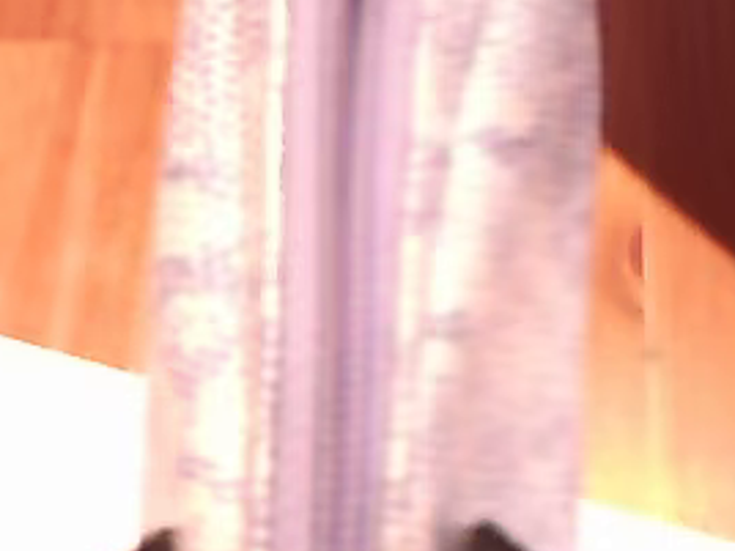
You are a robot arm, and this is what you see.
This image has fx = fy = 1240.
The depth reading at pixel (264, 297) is 12.1 cm.
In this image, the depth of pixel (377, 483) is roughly 11.8 cm.
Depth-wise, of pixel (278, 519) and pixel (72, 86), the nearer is pixel (278, 519).
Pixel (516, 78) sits 13.5 cm from the camera.
